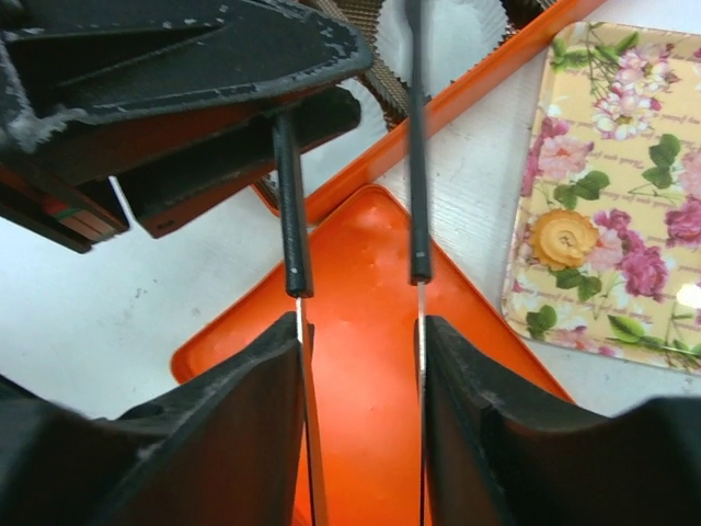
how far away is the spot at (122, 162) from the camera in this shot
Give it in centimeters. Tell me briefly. From where the picture was taken, the spot at (122, 162) is about 11.1 cm away.
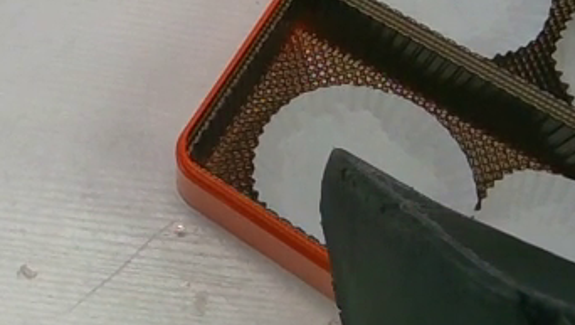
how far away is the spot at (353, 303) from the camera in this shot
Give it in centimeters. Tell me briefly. From where the picture was taken, the spot at (353, 303) is about 13.4 cm away.
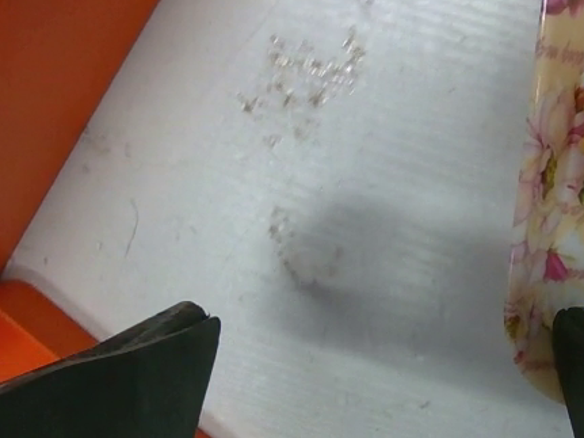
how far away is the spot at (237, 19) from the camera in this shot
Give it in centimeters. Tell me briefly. From where the picture was taken, the spot at (237, 19) is about 16.2 cm away.
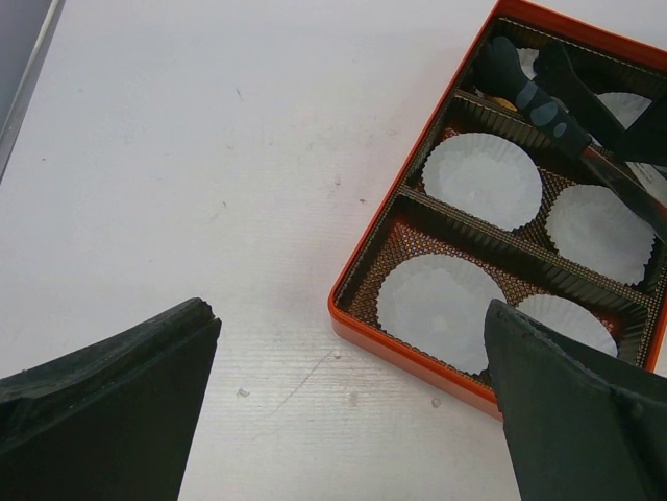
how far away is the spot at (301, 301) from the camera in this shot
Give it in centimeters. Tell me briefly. From where the picture was taken, the spot at (301, 301) is about 34.7 cm away.
